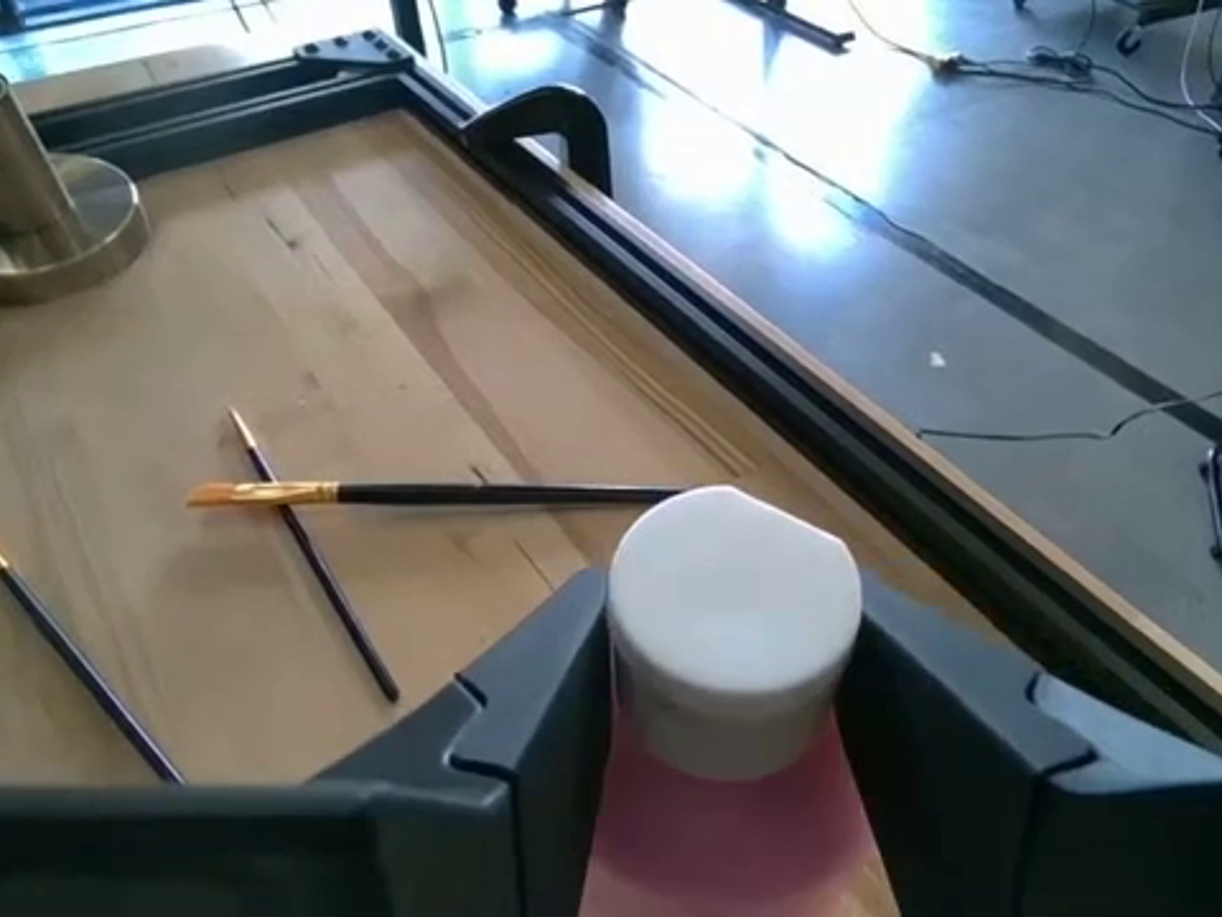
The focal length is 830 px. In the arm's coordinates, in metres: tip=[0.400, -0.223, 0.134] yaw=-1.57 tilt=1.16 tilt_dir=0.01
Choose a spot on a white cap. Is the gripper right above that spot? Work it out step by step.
White cap: at (731, 612)
Going straight down, the gripper lands at: (733, 598)
Gap right in the picture ≈ -0.002 m
Gap up in the picture ≈ -0.015 m
Picture right, in the arm's axes = (cos(yaw), sin(yaw)) = (cos(-1.57), sin(-1.57)) = (0.001, -1.000)
Picture up, in the arm's axes = (-sin(yaw), cos(yaw)) = (1.000, 0.001)
Move = gap right · picture right + gap up · picture up = -0.002 · (0.001, -1.000) + (-0.015) · (1.000, 0.001) = (-0.015, 0.002) m
Goal = tip + move = (0.400, -0.223) + (-0.015, 0.002) = (0.385, -0.221) m
Distance to move = √((-0.015)² + 0.002²) = 0.015 m
Lined up (within 0.02 m)? 0.015 < 0.02, so yes
